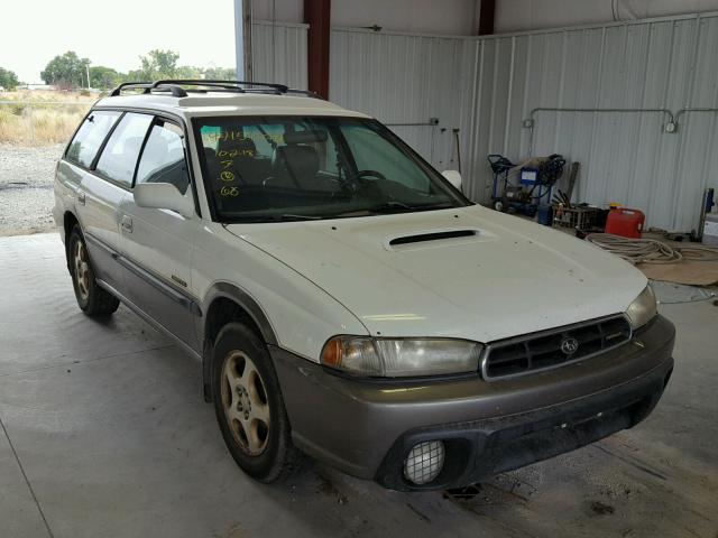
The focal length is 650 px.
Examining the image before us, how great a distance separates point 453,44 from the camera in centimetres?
1141

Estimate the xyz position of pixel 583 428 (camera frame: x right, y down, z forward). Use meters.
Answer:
(0.83, 0.59, 2.40)

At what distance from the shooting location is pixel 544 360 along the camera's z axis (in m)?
2.24

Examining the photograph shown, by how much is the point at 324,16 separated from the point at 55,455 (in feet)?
26.0

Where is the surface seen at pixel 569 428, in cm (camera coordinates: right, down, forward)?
(77, 58, 237)

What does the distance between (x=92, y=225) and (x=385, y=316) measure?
2798mm

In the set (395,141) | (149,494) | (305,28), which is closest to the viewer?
(149,494)

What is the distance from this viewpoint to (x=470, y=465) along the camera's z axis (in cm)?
213

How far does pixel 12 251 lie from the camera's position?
23.2 ft

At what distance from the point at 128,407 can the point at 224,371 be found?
39.3 inches

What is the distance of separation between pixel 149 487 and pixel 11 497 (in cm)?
54

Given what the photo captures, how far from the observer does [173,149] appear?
3.29 m

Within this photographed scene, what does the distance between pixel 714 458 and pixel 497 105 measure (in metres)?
9.15

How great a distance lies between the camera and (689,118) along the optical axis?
28.5ft

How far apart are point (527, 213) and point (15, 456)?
8.94 m

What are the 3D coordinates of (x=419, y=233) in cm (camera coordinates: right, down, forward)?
(26, -15, 278)

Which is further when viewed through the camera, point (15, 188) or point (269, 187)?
point (15, 188)

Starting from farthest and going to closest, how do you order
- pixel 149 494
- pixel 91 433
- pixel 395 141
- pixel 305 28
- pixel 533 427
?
pixel 305 28
pixel 395 141
pixel 91 433
pixel 149 494
pixel 533 427

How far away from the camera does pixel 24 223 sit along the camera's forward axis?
28.7ft

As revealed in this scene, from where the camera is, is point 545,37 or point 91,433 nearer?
point 91,433

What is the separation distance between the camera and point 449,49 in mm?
11383

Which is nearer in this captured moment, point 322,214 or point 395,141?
point 322,214

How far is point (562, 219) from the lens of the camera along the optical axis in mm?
9359
